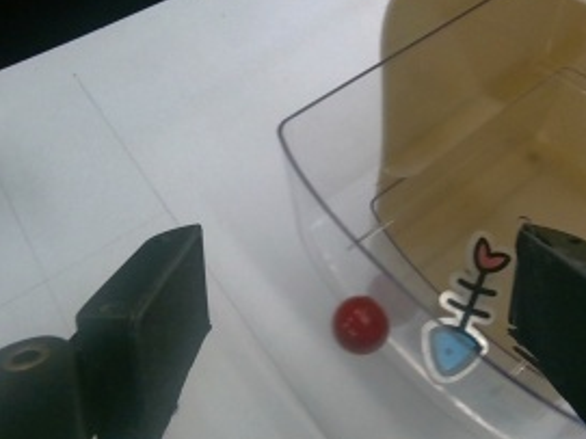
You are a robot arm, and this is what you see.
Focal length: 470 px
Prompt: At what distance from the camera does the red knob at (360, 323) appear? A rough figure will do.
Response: About 0.13 meters from the camera.

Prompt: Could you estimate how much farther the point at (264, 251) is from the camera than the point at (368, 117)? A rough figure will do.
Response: It's 0.13 meters farther away.

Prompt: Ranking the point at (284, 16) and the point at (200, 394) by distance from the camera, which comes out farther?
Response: I think the point at (284, 16).

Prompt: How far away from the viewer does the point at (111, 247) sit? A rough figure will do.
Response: It's about 0.33 meters away.

